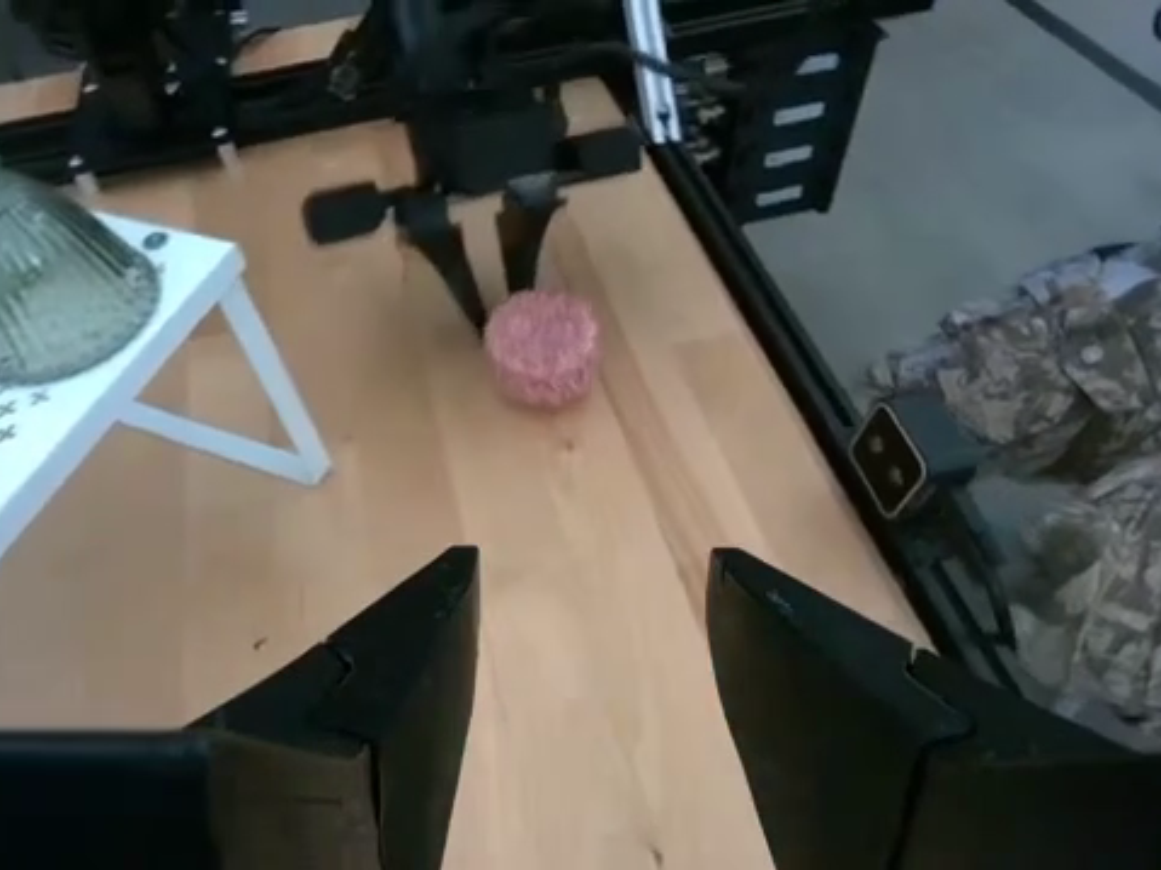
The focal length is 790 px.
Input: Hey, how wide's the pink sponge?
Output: about 5.9cm
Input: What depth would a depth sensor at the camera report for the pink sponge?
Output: about 43.0cm
